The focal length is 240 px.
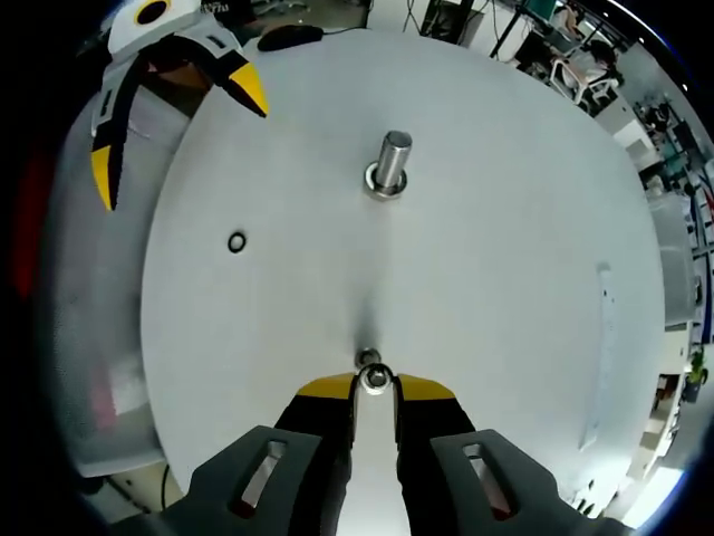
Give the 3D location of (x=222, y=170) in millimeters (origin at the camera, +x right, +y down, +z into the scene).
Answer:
(-144, -102, 191)

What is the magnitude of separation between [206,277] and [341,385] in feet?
0.520

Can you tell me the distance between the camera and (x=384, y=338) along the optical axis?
0.177 metres

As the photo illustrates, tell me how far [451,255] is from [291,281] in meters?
0.134

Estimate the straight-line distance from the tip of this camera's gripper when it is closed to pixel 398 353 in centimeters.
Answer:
5.5

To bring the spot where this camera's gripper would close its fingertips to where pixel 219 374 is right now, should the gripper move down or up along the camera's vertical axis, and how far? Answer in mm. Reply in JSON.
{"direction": "down", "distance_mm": 25}

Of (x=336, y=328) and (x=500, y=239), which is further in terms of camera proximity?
(x=500, y=239)

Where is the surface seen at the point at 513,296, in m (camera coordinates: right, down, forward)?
(0.141, 0.023, 0.193)

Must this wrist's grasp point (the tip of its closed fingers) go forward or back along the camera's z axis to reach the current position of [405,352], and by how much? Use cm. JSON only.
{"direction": "forward", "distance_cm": 5.1}

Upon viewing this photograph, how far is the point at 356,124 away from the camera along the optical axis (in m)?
0.210

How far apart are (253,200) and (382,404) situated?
204 mm

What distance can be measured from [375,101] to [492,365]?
0.302 m

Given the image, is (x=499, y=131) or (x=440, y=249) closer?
(x=440, y=249)

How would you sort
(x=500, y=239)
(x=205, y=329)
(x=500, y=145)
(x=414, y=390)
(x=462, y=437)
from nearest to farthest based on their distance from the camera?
(x=462, y=437) < (x=414, y=390) < (x=205, y=329) < (x=500, y=239) < (x=500, y=145)

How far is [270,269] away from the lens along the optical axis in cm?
17.9

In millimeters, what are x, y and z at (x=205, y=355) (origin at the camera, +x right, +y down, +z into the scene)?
(-137, 72, 161)

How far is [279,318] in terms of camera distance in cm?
17.3

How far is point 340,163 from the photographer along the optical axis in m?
0.200

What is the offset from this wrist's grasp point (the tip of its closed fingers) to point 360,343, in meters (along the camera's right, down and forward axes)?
(-0.007, -0.007, 0.050)

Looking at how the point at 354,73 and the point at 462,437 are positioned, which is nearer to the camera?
the point at 462,437

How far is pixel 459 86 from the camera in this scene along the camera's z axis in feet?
0.793

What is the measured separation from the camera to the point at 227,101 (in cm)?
20.9

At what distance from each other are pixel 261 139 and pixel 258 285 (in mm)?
151

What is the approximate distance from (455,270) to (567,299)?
16.2cm

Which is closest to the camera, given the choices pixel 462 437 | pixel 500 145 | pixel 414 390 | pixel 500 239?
pixel 462 437

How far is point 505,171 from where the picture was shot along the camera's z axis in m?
0.219

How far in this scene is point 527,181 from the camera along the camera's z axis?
221 millimetres
